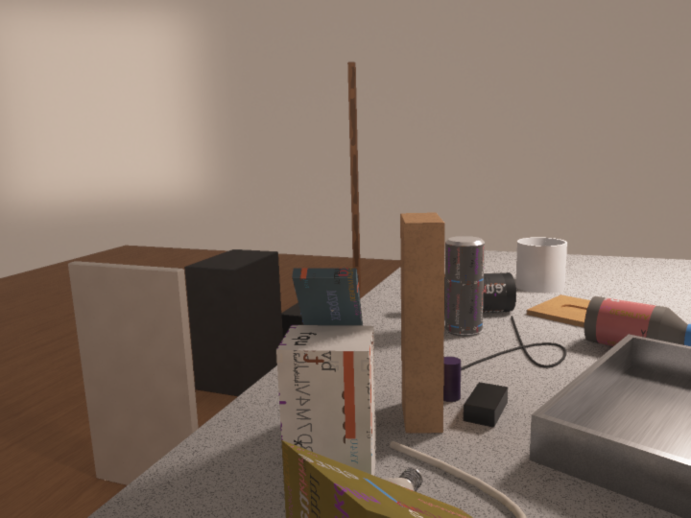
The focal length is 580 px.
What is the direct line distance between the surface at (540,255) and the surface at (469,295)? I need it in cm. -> 26.9
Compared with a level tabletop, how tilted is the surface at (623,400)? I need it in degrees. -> 0
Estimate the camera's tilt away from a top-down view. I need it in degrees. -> 78
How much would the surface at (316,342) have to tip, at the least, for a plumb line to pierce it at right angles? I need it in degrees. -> 0
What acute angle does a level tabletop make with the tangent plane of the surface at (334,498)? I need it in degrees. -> 90
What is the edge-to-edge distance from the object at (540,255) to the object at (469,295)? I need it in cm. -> 22.1
